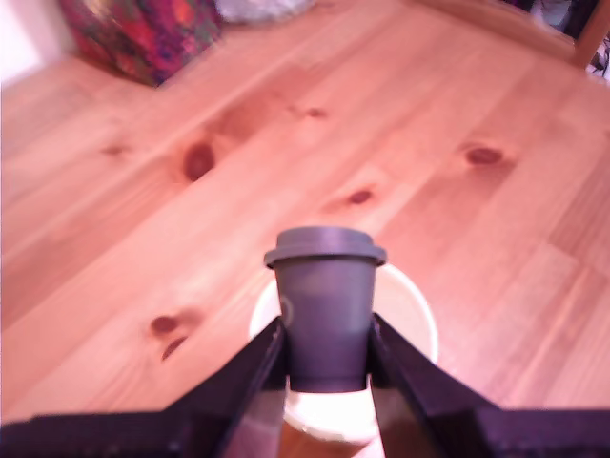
If I'm looking through this camera, how far away is the dark capsule? Report lengths in mm. Number only. -> 111
